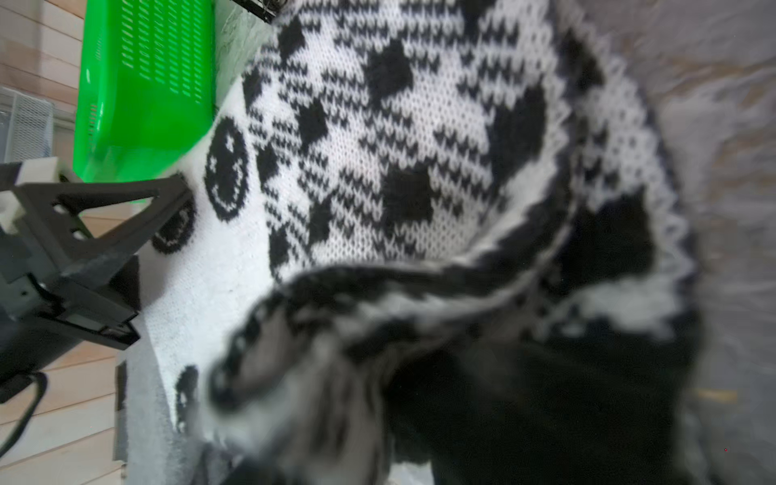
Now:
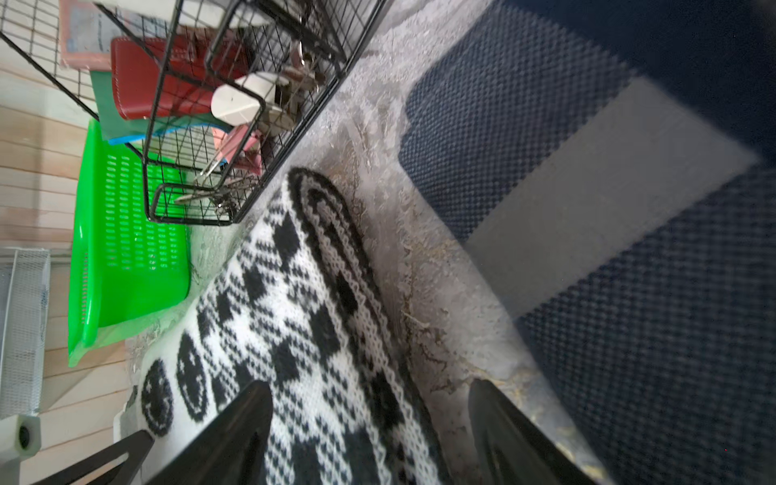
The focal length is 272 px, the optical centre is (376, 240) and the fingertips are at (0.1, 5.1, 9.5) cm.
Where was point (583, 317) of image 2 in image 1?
out of view
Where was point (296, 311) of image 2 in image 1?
out of view
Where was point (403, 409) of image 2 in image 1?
[609, 64]
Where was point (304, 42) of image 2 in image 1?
out of view
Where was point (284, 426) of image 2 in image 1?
[373, 157]
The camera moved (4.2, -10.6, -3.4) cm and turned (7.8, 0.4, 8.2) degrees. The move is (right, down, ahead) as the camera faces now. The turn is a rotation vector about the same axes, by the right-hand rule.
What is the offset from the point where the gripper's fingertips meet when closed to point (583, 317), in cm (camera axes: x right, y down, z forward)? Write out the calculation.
In image 1: out of view, so can't triangulate
Depth ~ 7.9 cm
Right of the camera ~ 6.1 cm
Down from the camera ~ 2.1 cm
Offset = (right, down, depth) - fingertips = (6.1, 2.1, 7.9) - (0.1, 5.1, 9.5) = (6.0, -3.0, -1.6) cm
Would closing now pinch that exact spot? no
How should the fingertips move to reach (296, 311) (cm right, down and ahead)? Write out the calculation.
In image 1: out of view, so can't triangulate
Depth ~ 13.2 cm
Right of the camera ~ -3.9 cm
Down from the camera ~ 3.2 cm
Offset = (right, down, depth) - fingertips = (-3.9, 3.2, 13.2) - (0.1, 5.1, 9.5) = (-4.0, -1.9, 3.7) cm
Would closing now pinch that exact spot? no
